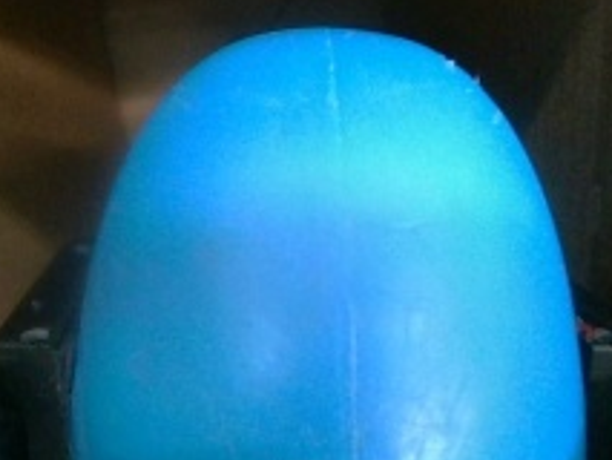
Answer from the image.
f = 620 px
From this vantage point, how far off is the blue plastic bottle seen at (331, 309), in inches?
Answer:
~2.7 in
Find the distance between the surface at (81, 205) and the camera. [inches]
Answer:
~6.2 in
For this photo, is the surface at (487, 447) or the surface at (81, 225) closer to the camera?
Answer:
the surface at (487, 447)
